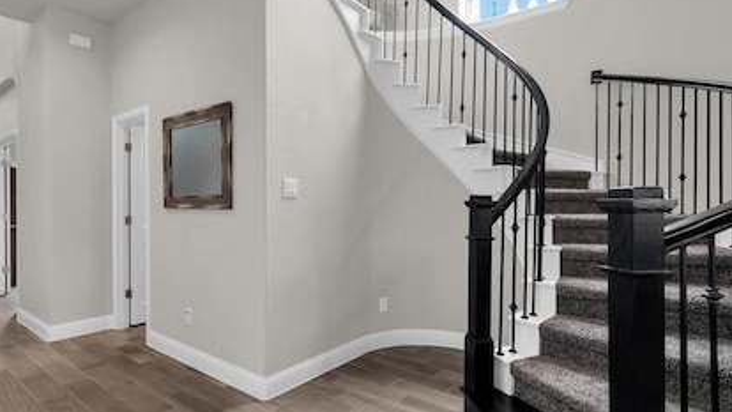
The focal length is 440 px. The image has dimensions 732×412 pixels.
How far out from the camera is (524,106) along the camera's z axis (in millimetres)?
4042

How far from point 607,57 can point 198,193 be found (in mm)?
3671

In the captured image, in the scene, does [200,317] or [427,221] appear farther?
[427,221]

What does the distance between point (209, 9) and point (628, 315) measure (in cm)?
299

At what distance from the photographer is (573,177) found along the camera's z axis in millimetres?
3857

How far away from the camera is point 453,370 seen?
332 cm

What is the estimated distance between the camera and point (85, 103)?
378 centimetres

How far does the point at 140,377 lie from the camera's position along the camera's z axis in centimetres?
292

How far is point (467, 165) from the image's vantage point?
3.51 m

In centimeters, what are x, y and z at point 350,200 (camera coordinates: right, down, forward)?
(-14, -5, 346)

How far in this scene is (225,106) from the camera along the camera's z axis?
9.42 feet

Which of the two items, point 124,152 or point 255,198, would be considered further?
point 124,152

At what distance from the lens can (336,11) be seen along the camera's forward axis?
131 inches

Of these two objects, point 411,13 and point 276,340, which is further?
point 411,13

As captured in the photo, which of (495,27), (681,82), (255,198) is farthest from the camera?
(495,27)

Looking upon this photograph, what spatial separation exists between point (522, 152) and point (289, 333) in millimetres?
2585

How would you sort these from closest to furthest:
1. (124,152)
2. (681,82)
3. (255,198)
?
(255,198) → (681,82) → (124,152)

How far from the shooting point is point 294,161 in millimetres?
2917

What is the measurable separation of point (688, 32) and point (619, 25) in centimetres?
48

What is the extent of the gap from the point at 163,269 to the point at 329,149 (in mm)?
1655

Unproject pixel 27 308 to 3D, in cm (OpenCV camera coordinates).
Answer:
(-327, 99, 390)

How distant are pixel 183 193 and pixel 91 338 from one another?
1.71 metres

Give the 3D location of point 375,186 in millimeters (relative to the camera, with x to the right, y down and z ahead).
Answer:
(53, -166, 3707)
